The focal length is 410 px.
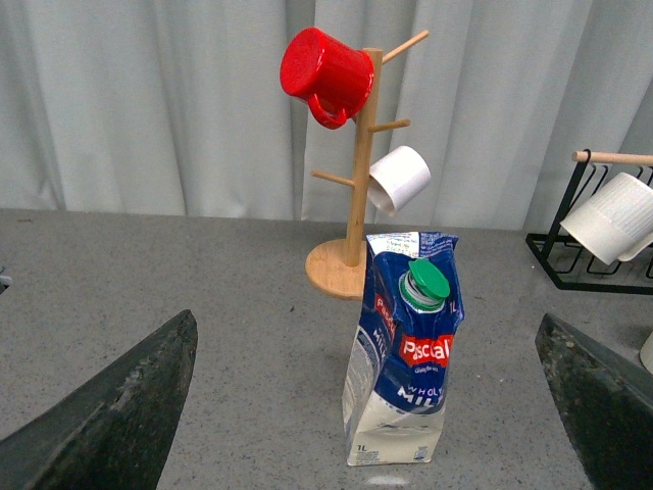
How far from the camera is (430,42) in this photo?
536 mm

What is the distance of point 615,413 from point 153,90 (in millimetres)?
643

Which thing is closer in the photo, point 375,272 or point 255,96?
point 375,272

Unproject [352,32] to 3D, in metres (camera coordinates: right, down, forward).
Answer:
(0.035, -0.291, 0.539)

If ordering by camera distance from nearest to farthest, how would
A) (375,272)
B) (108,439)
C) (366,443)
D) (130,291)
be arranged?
(108,439), (375,272), (366,443), (130,291)

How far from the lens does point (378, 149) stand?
24.62 inches

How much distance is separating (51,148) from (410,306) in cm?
64.2

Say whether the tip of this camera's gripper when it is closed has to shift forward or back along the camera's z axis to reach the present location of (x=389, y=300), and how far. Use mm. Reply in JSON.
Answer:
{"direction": "forward", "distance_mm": 163}

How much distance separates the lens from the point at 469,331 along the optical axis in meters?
0.501

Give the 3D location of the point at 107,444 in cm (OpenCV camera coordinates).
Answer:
(-3.5, 3.1, 6.5)

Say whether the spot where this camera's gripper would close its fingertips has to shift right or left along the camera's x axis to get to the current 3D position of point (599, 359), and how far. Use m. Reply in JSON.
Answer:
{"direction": "right", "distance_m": 0.044}

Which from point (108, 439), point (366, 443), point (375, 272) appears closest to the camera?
point (108, 439)

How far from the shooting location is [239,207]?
0.687 m

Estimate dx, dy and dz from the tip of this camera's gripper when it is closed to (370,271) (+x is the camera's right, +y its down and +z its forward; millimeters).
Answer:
(23, -4, 197)

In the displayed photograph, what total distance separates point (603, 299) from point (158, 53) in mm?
711

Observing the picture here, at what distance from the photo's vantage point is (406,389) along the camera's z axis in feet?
0.872

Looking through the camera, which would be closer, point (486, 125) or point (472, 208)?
point (486, 125)

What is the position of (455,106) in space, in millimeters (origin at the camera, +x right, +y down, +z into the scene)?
(193, -216, 605)

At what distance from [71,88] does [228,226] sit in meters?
0.293

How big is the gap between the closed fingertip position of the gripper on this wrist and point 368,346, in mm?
238

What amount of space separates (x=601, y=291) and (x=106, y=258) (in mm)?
712

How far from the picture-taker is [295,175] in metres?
0.663

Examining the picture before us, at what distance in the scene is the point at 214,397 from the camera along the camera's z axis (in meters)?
0.400

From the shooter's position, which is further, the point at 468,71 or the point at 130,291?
the point at 468,71

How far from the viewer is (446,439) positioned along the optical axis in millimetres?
378

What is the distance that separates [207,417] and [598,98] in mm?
683

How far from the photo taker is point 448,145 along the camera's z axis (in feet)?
2.094
